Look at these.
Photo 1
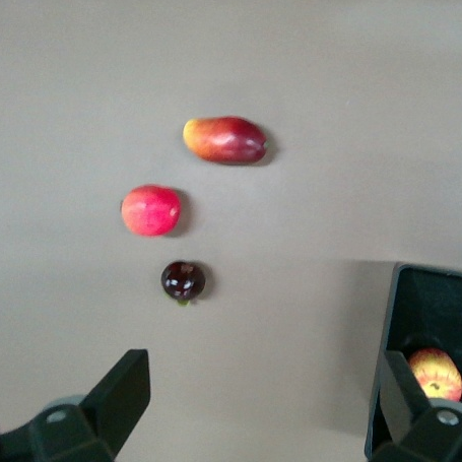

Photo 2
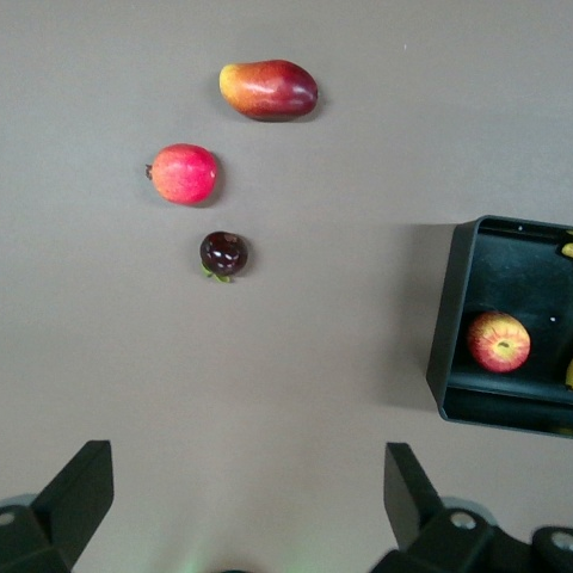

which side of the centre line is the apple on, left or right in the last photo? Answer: Right
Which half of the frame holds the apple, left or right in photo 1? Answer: Left
